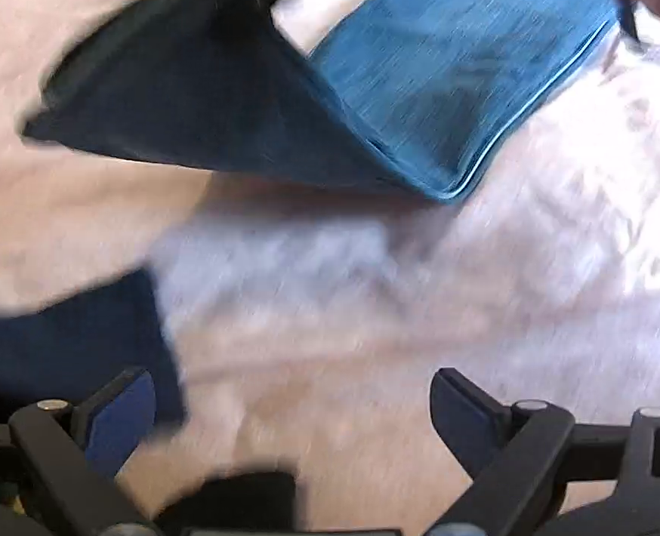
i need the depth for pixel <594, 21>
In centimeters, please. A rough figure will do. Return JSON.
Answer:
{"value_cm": 35}
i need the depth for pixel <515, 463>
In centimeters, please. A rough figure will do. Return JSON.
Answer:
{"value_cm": 8}
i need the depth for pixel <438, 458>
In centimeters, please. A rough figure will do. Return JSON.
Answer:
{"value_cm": 24}
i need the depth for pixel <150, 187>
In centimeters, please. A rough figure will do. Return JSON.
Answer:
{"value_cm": 38}
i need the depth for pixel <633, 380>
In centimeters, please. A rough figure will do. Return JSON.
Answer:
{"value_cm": 24}
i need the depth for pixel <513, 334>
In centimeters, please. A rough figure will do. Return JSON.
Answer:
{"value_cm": 27}
